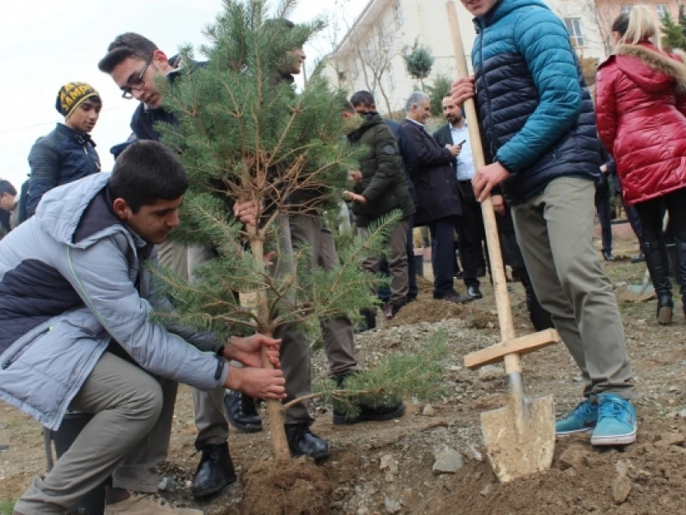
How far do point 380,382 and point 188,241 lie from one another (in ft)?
3.37

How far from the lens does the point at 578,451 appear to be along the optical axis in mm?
2601

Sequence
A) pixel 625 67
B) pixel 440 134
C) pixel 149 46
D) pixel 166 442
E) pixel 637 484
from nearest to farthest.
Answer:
pixel 637 484
pixel 166 442
pixel 149 46
pixel 625 67
pixel 440 134

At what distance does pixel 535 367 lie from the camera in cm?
486

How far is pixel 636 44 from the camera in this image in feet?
14.8

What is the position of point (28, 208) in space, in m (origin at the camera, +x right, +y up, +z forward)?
(-1.86, 0.29, 4.19)

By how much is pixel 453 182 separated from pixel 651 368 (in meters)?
3.60

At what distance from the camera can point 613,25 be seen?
510cm

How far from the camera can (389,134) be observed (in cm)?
663

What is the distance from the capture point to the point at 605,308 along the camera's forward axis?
2.81 meters

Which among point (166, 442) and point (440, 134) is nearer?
point (166, 442)

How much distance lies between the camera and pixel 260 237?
308 centimetres

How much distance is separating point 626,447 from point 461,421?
995mm

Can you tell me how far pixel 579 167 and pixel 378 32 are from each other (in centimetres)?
2784

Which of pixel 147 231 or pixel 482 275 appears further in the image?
pixel 482 275

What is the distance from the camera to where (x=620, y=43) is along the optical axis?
4705 millimetres

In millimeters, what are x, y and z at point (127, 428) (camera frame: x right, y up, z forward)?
(-802, -634, 2642)

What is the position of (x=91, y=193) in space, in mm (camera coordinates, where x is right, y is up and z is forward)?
(-962, 245, 2708)

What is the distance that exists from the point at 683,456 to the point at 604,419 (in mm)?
282

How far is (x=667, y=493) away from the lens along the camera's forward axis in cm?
237

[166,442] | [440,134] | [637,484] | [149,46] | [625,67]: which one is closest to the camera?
[637,484]

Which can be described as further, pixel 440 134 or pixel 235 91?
pixel 440 134

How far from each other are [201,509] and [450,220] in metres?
4.99
